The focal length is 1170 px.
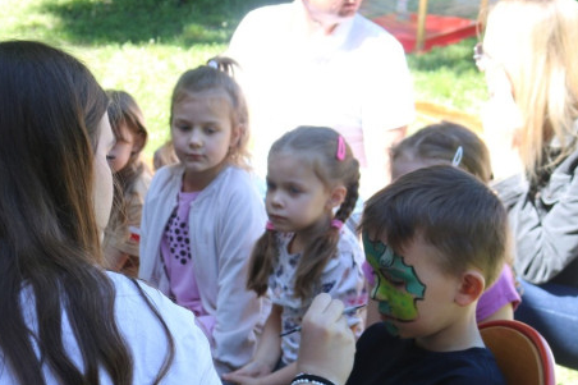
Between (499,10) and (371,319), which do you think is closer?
(371,319)

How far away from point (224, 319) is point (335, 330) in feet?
4.88

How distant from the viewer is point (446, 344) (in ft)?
6.87

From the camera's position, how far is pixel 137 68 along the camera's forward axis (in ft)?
26.7

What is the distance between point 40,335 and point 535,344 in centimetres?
91

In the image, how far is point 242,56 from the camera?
415cm

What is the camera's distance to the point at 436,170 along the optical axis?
7.25 ft

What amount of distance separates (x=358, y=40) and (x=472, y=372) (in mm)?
2172

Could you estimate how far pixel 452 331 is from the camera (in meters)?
2.09

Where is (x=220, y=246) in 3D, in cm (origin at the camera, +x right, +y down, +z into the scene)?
(-19, 15, 329)

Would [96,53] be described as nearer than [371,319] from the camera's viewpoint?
No

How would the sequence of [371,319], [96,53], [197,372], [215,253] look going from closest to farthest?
[197,372] < [371,319] < [215,253] < [96,53]

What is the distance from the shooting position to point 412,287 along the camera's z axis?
6.76 ft

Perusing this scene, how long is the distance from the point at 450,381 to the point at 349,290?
38.3 inches

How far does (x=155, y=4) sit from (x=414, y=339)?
8.58 metres

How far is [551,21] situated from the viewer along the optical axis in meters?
3.39

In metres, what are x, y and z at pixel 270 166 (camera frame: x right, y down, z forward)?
(-0.05, -0.06, 2.90)

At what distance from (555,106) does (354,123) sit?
2.54ft

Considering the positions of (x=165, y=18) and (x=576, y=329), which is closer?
(x=576, y=329)

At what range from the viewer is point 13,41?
1.58 m

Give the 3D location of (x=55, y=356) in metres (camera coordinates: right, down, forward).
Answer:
(-0.27, 0.19, 1.34)

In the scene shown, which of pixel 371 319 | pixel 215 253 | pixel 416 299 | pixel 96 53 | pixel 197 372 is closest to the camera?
pixel 197 372

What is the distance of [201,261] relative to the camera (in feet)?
10.9
